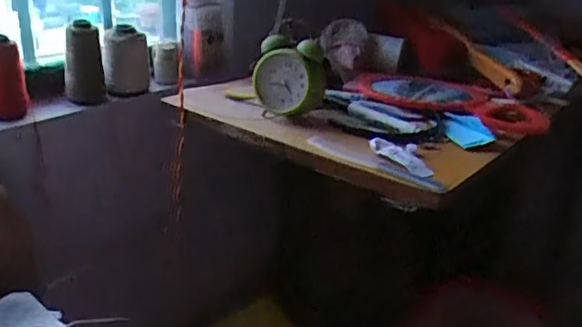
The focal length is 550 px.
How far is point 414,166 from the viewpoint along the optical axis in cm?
56.8

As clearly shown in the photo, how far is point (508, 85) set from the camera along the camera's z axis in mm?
766

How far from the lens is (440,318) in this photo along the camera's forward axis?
3.856 ft

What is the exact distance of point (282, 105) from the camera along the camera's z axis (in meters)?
0.70

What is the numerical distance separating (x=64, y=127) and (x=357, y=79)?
1.383 feet

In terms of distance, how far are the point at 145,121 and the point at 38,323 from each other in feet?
0.96

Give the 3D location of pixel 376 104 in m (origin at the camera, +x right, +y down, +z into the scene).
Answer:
(0.113, -0.078, 0.732)

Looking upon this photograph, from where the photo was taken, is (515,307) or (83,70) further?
(515,307)

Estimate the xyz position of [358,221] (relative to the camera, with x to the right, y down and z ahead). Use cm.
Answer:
(12.3, 10.5, 100.9)

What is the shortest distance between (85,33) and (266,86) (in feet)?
0.84

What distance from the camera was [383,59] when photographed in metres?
0.89

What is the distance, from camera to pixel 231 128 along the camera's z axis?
0.70 meters

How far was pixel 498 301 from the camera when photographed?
4.071 ft

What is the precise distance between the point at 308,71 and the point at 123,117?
0.932 ft

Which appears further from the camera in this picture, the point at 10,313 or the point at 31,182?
the point at 31,182

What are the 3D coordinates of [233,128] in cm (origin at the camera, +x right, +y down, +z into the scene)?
(-7.3, -4.4, 69.6)

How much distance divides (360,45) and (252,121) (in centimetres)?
26.4

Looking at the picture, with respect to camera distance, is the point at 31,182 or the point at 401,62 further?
the point at 401,62

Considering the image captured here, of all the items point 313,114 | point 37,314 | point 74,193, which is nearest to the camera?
point 37,314

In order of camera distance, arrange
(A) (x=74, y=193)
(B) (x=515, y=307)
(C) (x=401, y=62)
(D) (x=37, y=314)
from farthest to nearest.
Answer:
(B) (x=515, y=307) > (C) (x=401, y=62) > (A) (x=74, y=193) > (D) (x=37, y=314)

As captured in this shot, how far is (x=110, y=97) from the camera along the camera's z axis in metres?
0.78

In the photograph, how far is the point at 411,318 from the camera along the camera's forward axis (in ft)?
3.74

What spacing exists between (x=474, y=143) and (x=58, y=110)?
54.5 centimetres
